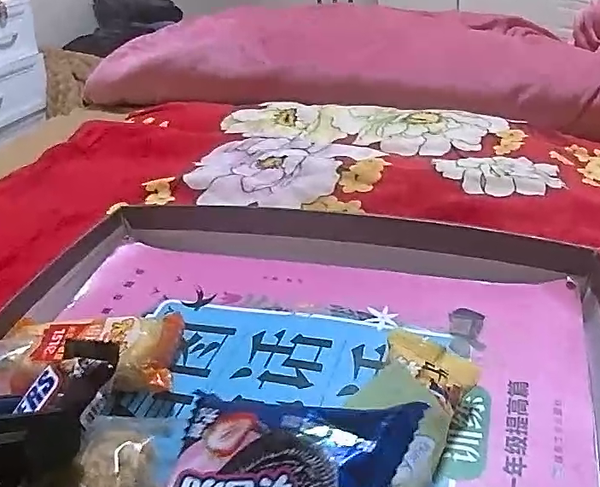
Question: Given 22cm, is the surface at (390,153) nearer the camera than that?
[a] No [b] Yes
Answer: [a] No

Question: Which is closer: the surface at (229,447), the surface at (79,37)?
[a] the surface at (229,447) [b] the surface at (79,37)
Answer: [a] the surface at (229,447)

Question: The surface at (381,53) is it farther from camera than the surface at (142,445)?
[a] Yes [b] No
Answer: [a] Yes

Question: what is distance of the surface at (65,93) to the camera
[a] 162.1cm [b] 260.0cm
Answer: [a] 162.1cm

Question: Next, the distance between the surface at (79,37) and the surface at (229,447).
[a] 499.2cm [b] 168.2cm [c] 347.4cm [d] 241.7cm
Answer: [d] 241.7cm

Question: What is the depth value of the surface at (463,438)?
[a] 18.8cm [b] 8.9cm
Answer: [a] 18.8cm

